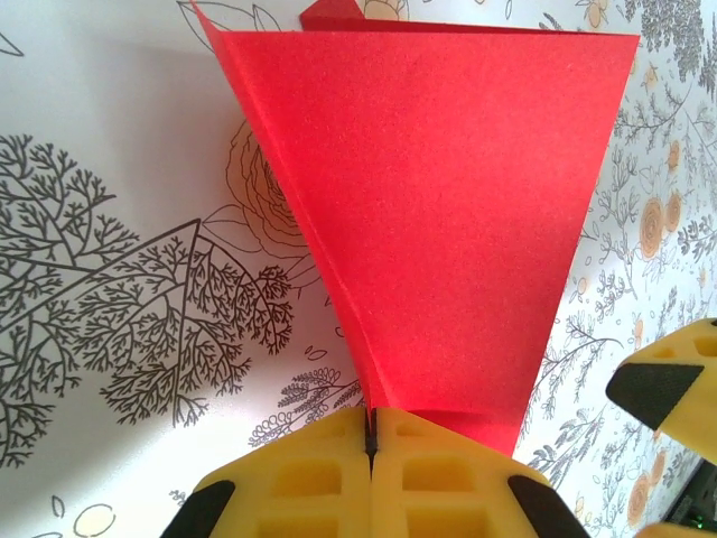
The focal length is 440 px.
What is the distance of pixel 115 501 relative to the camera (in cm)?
9.4

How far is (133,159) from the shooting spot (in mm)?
89

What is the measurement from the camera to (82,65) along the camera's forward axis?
8.2 cm

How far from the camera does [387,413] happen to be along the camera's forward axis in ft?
0.283

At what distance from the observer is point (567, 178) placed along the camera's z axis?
0.095 meters

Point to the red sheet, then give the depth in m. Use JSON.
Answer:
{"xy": [448, 224], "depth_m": 0.101}

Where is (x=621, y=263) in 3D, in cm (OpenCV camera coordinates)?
(15.1, -0.3, 25.3)

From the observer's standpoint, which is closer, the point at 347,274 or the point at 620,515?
the point at 347,274

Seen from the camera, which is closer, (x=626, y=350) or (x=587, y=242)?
(x=587, y=242)

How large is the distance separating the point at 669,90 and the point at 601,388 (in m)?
0.191

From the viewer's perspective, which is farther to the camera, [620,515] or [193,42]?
[620,515]

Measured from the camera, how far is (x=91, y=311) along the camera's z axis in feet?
0.287

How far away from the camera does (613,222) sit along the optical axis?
0.240 m

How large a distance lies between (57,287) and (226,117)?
51 mm

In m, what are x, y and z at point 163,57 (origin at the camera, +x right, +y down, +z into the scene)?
(-0.042, -0.044, 0.091)

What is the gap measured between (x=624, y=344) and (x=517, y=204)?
0.223 meters

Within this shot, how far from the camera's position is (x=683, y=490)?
0.404 m
